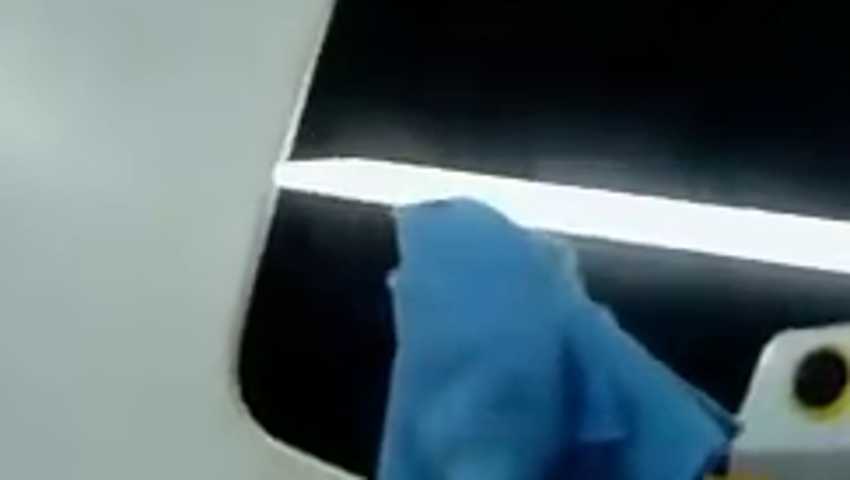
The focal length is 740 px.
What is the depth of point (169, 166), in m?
0.207
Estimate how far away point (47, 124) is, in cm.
25.1
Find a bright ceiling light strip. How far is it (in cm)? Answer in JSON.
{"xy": [652, 222], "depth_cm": 13.4}
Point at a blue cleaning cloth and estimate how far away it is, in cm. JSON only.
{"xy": [529, 408], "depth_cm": 10.3}
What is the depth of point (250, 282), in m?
0.176
